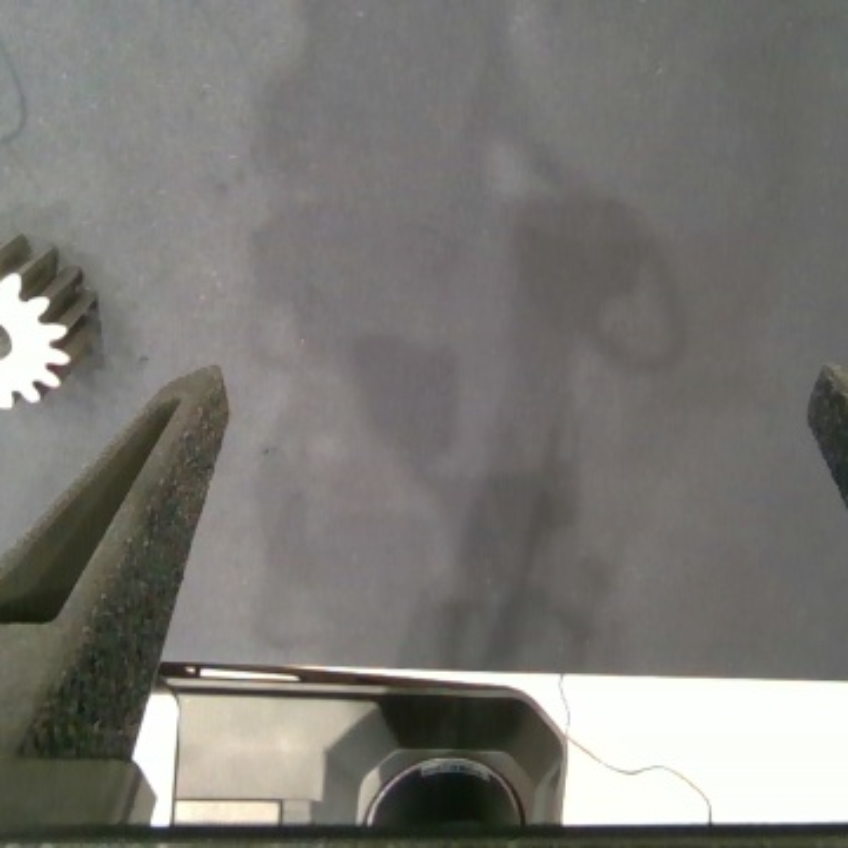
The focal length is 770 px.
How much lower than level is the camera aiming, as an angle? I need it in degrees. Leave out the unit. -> 60
